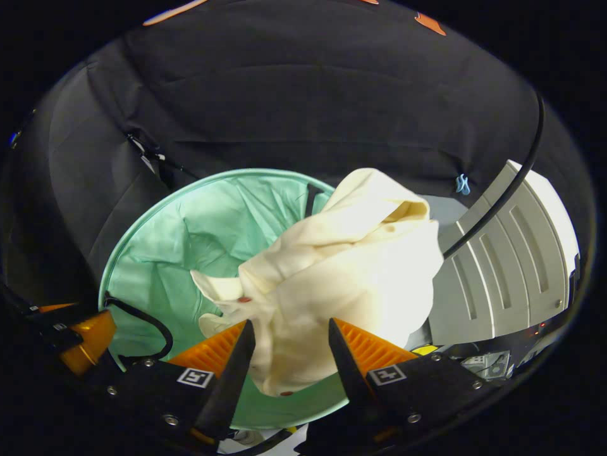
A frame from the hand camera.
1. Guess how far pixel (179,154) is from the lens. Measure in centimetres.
63.5 centimetres
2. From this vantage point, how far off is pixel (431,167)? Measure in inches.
32.5 inches
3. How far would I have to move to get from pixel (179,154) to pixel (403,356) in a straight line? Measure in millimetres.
874 millimetres
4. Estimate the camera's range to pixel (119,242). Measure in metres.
0.209 metres
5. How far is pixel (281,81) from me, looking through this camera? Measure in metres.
0.460 metres
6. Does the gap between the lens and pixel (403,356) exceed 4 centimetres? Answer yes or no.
yes
